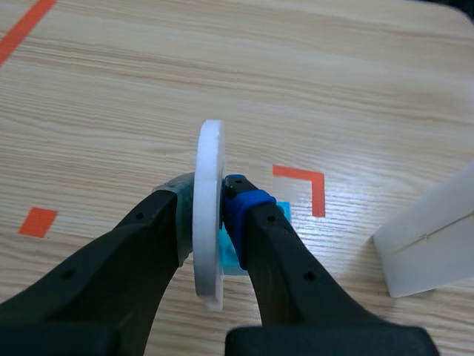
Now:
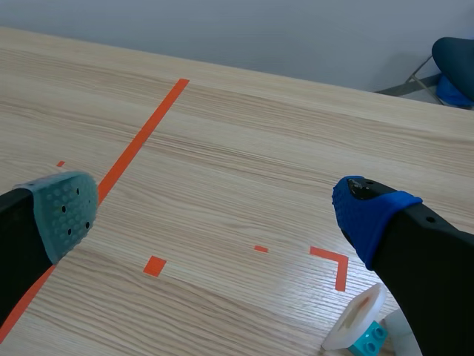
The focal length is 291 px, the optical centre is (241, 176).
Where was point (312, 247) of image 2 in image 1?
[275, 166]
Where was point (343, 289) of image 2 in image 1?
[322, 214]
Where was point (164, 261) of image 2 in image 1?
[55, 213]
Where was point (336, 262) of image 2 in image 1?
[309, 182]
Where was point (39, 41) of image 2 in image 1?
out of view
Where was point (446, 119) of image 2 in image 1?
[409, 13]
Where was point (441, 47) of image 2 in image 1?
out of view
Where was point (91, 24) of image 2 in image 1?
out of view
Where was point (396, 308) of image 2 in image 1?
[392, 227]
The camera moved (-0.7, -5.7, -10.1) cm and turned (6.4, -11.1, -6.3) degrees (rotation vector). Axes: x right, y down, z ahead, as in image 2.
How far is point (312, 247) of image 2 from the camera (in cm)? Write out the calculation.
Match in image 1: (275, 166)
Lens distortion: small
Without the rotation = (275, 166) rotated by (-6.4, 11.1, 6.3) degrees = (333, 206)
Disparity in y = 206 - 247 = -41 px
Pixels from centre = 206 - 176 = 30 px
Depth = (focal length * move down - pixels from centre * move ahead) / disparity = (291 * (-5.7) - 30 * (-10.1)) / (-41) = (-1658.7 - (-303)) / (-41) = -1355.7 / (-41) = 33.1 cm
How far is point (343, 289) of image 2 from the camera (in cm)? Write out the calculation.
Match in image 1: (322, 214)
Lens distortion: small
Without the rotation = (322, 214) rotated by (-6.4, 11.1, 6.3) degrees = (383, 265)
Disparity in x = 383 - 343 = 40 px
Pixels from centre = 383 - 241 = 142 px
Depth = (focal length * move right - pixels from centre * move ahead) / disparity = (291 * (-0.7) - 142 * (-10.1)) / 40 = (-203.7 - (-1434.2)) / 40 = 1230.5 / 40 = 30.8 cm
